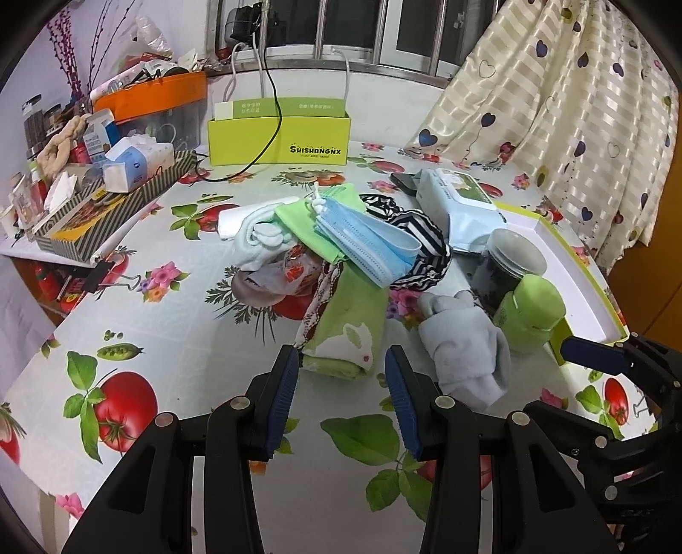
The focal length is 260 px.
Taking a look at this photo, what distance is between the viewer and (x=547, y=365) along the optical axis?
18.9 centimetres

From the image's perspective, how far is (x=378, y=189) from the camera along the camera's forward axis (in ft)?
1.30

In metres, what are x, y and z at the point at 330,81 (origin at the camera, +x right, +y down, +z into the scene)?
(-0.020, -0.487, 0.482)

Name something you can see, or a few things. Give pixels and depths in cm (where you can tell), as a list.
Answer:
- green box [281, 138]: 41.7 cm
- rolled green rabbit towel [350, 328]: 16.3 cm
- black-and-white striped cloth [422, 238]
- curtain [576, 106]
- white sock [256, 238]: 21.0 cm
- white-lined green tray [585, 275]

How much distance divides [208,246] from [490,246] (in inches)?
11.49

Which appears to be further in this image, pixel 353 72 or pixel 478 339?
pixel 353 72

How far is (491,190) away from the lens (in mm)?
500

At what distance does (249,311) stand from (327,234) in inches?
3.52

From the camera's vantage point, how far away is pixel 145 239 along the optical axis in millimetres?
263

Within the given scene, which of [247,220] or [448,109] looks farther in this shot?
[448,109]

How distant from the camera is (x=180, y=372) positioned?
162 millimetres

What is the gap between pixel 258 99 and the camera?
0.36 metres

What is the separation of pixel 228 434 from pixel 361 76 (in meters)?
0.68

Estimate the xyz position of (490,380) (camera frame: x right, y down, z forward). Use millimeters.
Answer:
(104, 64, 150)

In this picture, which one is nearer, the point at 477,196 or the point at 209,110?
the point at 477,196

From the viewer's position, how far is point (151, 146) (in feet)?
1.20

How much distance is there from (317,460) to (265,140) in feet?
1.59

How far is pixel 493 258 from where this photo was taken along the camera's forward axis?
0.22 metres
